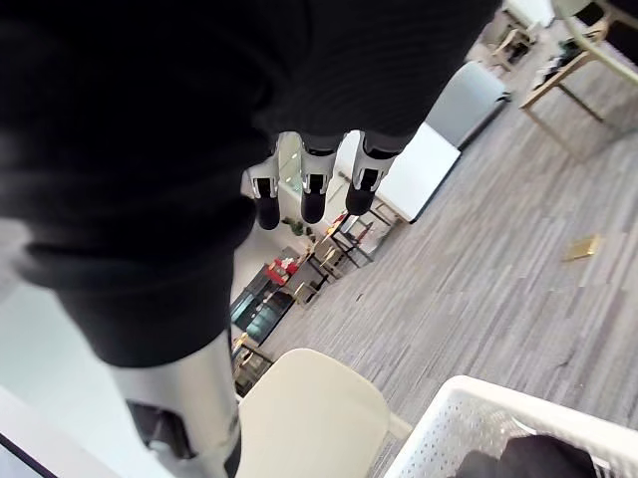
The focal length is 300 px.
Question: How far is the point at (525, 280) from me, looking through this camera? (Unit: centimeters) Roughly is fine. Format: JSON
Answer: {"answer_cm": 126}

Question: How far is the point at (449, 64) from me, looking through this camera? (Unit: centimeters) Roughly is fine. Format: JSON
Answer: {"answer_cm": 6}

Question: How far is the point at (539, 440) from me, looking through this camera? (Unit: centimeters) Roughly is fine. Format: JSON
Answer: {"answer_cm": 25}

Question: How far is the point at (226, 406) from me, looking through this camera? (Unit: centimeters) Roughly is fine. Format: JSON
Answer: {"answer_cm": 7}

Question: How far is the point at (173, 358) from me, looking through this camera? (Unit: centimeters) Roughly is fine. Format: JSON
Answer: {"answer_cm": 6}

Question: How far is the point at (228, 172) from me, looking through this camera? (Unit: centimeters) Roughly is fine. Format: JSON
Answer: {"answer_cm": 5}

